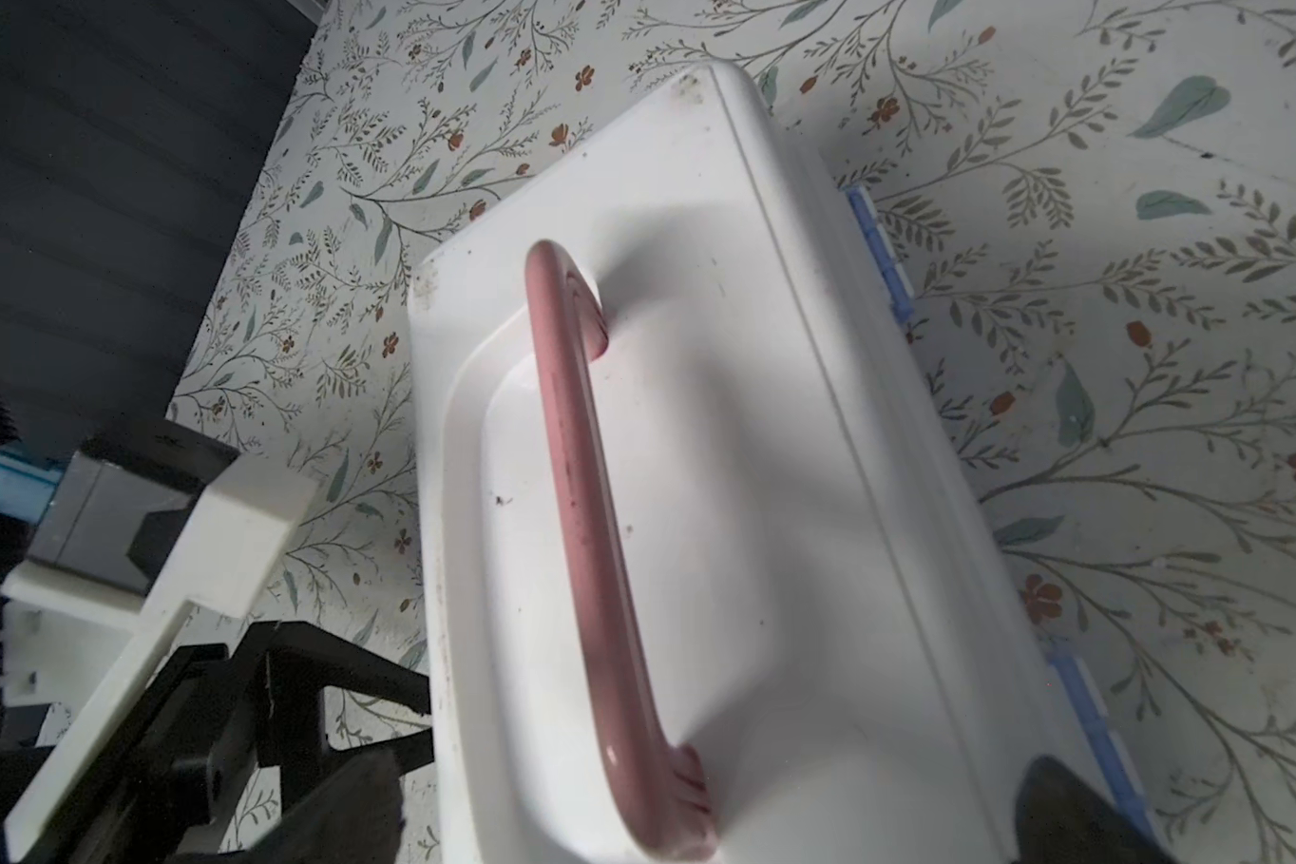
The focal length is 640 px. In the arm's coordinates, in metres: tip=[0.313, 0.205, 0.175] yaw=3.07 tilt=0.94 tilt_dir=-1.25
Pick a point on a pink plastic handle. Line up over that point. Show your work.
Pink plastic handle: pixel (655, 773)
Spot straight below the gripper: (786, 769)
Offset right in the image ≈ -0.011 m
Offset up in the image ≈ 0.001 m
Image right, in the arm's axes = (cos(yaw), sin(yaw)) = (cos(3.07), sin(3.07)) = (-0.997, 0.072)
Image up, in the arm's axes = (-sin(yaw), cos(yaw)) = (-0.072, -0.997)
Move = offset right × image right + offset up × image up = -0.011 × (-0.997, 0.072) + 0.001 × (-0.072, -0.997) = (0.011, -0.002) m
Goal = tip + move = (0.313, 0.205) + (0.011, -0.002) = (0.324, 0.203) m
Length of the move = √(0.011² + (-0.002)²) = 0.011 m
Lined up already (within 0.02 m)? 0.011 < 0.02, so yes
